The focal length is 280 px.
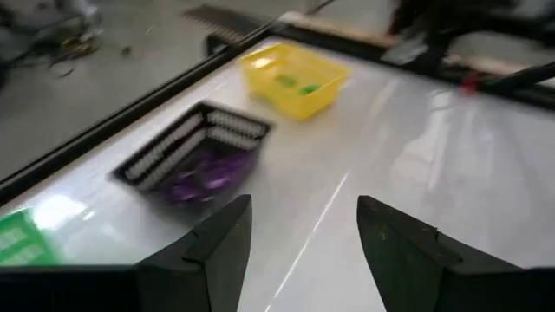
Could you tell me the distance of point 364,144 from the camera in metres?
0.408

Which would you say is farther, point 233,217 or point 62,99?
point 62,99

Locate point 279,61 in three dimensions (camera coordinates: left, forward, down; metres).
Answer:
(0.001, 0.517, -0.180)

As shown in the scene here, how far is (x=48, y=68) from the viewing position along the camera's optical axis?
220.7 cm

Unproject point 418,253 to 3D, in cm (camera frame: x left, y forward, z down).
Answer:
(-3.3, 6.7, 2.3)

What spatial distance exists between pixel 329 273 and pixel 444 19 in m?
0.490

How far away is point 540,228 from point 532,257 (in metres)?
0.049

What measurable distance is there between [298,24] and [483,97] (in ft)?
1.438

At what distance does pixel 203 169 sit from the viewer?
35.3 centimetres

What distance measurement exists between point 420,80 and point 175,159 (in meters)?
0.476

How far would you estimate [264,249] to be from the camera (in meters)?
0.286

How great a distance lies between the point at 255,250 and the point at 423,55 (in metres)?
0.497

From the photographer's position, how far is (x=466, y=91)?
0.522 metres

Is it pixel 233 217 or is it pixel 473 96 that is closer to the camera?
pixel 233 217

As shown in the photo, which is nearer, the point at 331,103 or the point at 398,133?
the point at 398,133

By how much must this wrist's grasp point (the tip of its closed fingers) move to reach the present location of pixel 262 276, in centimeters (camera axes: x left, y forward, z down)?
(2.7, 15.6, 9.2)

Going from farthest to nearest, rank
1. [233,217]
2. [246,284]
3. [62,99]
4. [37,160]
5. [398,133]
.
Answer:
[62,99] → [398,133] → [37,160] → [246,284] → [233,217]

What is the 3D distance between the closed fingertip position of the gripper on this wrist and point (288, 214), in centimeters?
21.1

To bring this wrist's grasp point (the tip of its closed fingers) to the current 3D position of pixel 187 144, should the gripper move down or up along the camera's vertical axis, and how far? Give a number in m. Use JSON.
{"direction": "up", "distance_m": 0.038}

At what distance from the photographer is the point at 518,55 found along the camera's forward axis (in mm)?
728

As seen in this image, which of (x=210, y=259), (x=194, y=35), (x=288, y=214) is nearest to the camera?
(x=210, y=259)

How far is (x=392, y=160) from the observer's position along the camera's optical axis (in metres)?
0.384

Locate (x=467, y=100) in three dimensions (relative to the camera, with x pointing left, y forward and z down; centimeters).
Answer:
(-33.9, 50.2, -10.6)

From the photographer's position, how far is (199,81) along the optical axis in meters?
0.514

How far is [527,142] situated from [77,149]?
0.647m

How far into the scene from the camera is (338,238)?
29.7 cm

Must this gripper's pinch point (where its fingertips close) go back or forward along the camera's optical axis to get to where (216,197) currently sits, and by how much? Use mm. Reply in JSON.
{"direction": "forward", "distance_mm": 160}
